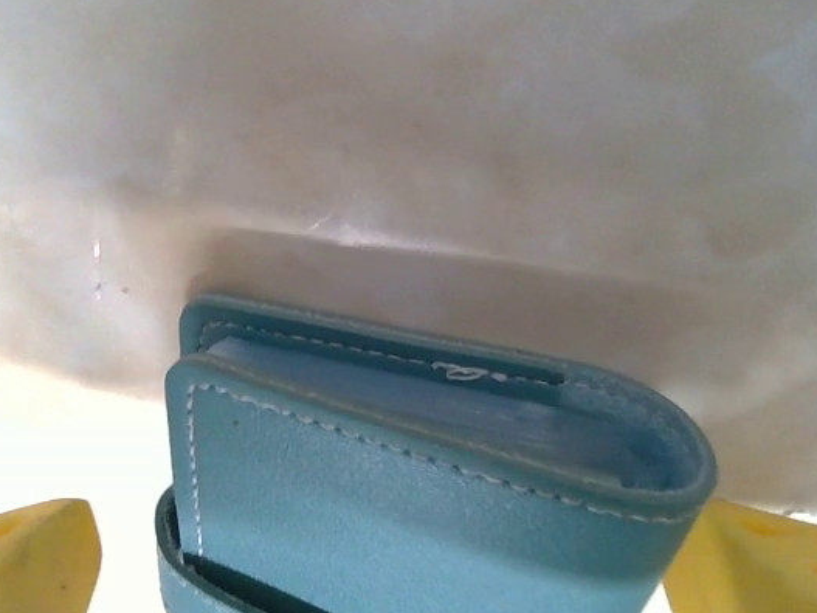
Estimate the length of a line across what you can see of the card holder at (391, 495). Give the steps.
Physical span ~ 7.0 cm
Opposite edges: (174, 477), (697, 510)
Apparent span = sqrt((697 - 174)**2 + (510 - 477)**2) = 524 px
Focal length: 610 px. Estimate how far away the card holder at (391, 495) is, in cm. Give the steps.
Depth = focal length * physical span / apparent span = 610 * 7.0 / 524 = 8.1 cm
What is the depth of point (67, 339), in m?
0.105
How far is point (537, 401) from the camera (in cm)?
8.7
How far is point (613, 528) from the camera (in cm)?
7.1
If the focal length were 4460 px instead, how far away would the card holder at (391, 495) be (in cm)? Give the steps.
Depth = focal length * physical span / apparent span = 4460 * 7.0 / 524 = 59.6 cm
